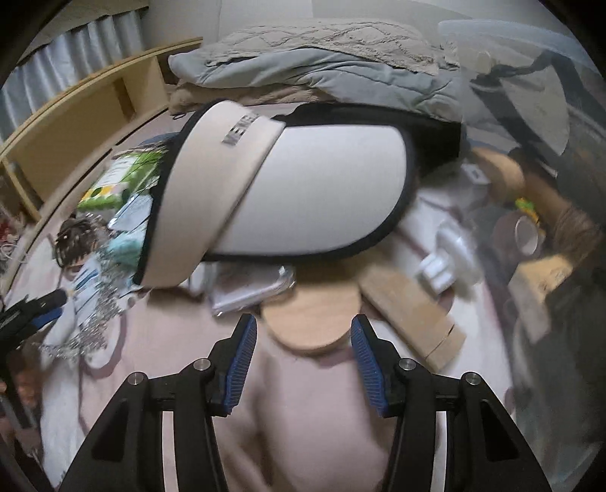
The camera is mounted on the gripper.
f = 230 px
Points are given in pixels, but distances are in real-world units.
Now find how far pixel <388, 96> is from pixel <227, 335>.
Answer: roughly 0.565 metres
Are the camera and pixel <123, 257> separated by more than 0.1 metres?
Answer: yes
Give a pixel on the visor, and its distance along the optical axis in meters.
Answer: <303, 189>, 0.134 metres
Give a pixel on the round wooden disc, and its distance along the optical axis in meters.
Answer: <314, 318>, 0.145 metres
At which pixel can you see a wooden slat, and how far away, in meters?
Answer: <409, 314>, 0.133 metres
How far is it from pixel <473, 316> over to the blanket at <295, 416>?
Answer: I'd say 0.143 metres.
